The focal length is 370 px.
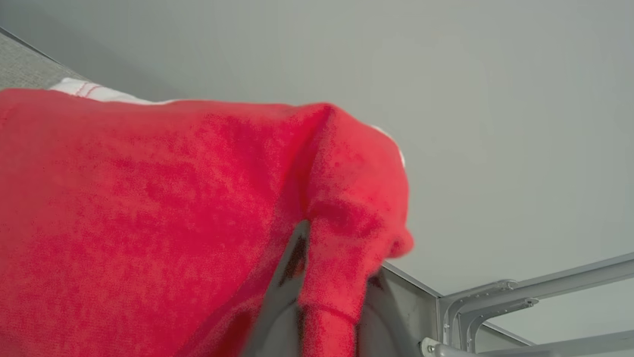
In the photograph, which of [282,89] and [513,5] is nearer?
[513,5]

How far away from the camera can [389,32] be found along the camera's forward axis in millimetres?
426

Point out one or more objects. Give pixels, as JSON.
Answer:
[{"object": "red garment", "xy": [76, 259]}]

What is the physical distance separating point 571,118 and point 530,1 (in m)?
0.155

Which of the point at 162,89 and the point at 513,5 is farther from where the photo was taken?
the point at 162,89

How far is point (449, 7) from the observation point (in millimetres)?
399

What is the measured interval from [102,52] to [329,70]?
11.07 inches

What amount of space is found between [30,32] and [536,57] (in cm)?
59.8

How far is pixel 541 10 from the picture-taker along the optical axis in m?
0.387

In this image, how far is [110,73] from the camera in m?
0.505

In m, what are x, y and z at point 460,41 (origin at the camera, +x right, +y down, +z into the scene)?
(0.160, -0.154, 0.424)

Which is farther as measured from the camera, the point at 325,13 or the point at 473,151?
the point at 473,151

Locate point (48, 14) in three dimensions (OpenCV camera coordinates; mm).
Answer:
(-311, -189, 448)

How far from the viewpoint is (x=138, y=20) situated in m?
0.443

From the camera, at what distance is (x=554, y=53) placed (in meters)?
0.408

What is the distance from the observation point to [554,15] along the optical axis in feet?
1.269

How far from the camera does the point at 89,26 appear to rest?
1.490ft

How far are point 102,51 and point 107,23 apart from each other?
46 millimetres
